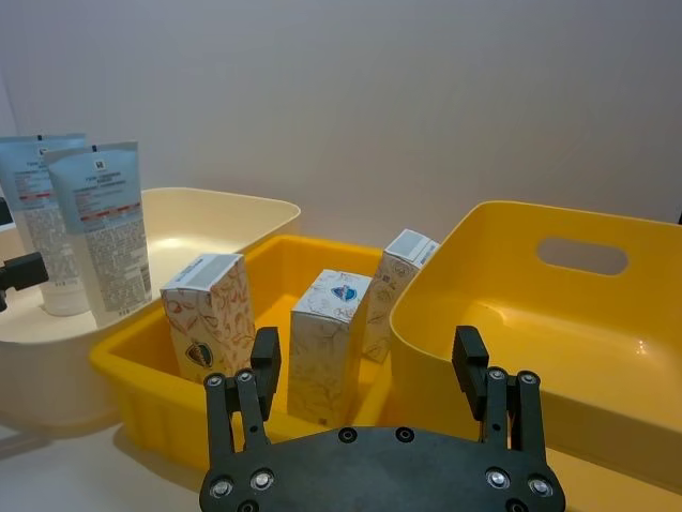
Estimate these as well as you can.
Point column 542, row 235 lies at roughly 42.1 cm from the camera.
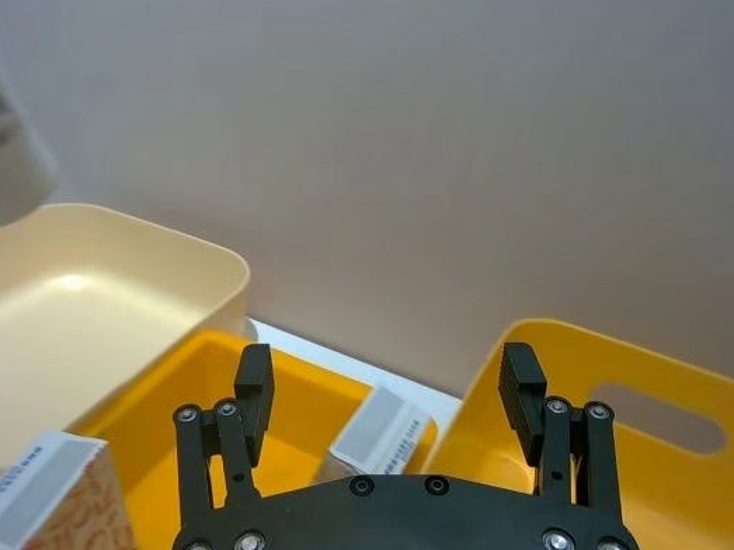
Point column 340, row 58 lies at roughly 38.2 cm from the camera.
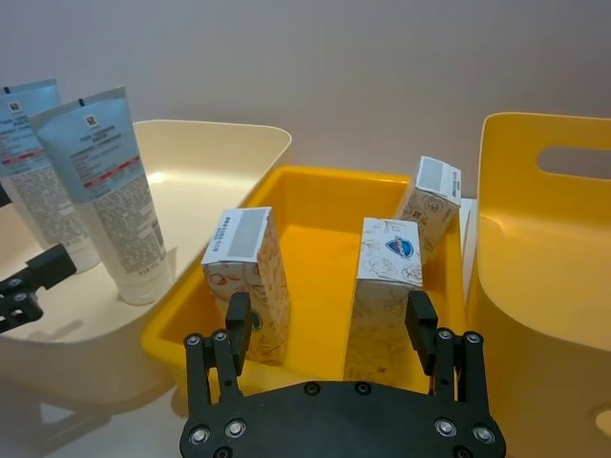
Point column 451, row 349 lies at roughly 14.5 cm from the camera.
